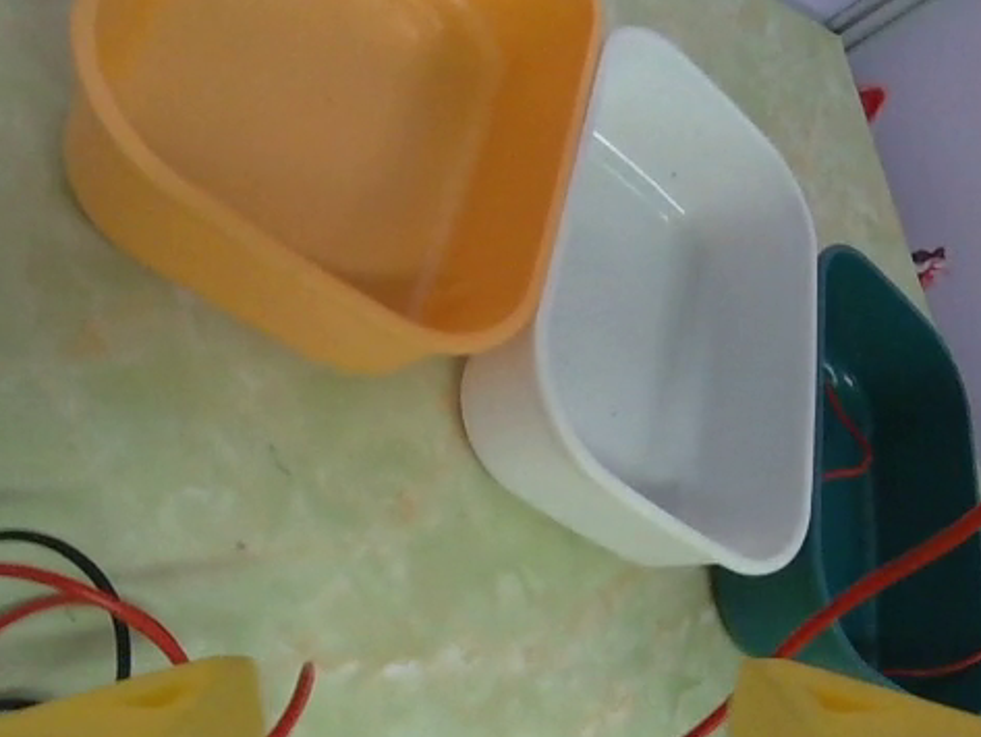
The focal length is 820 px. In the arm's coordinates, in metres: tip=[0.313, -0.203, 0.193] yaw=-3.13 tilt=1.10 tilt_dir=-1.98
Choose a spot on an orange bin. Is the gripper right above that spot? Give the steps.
Orange bin: at (330, 108)
Where the gripper would land: (97, 714)
Error right in the image ≈ 0.040 m
Error up in the image ≈ 0.234 m
Image right, in the arm's axes = (cos(yaw), sin(yaw)) = (cos(-3.13), sin(-3.13)) = (-1.000, -0.012)
Image up, in the arm's axes = (-sin(yaw), cos(yaw)) = (0.012, -1.000)
Move = error right × image right + error up × image up = 0.040 × (-1.000, -0.012) + 0.234 × (0.012, -1.000) = (-0.037, -0.234) m
New position = tip + move = (0.313, -0.203) + (-0.037, -0.234) = (0.276, -0.437) m
Distance to move = √((-0.037)² + (-0.234)²) = 0.237 m
Lined up (within 0.02 m)? 0.237 ≥ 0.02, so no
